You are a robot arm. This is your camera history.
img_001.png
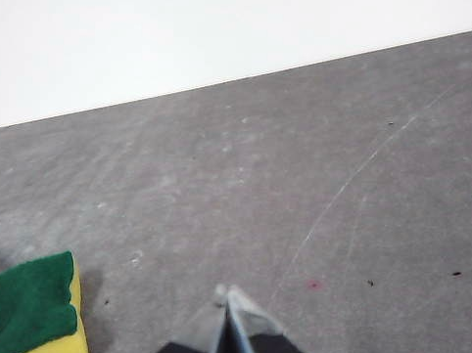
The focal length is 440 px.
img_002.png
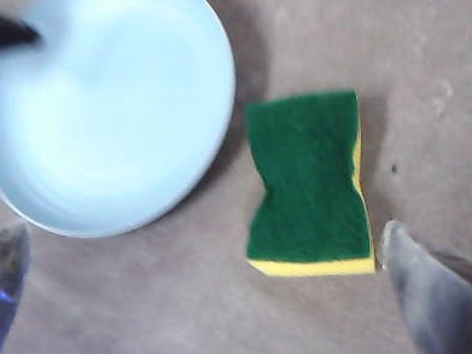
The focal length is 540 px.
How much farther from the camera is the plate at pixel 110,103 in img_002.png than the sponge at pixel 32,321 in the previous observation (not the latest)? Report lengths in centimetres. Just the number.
12.7

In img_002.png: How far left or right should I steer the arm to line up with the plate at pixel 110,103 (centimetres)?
left: 7.6

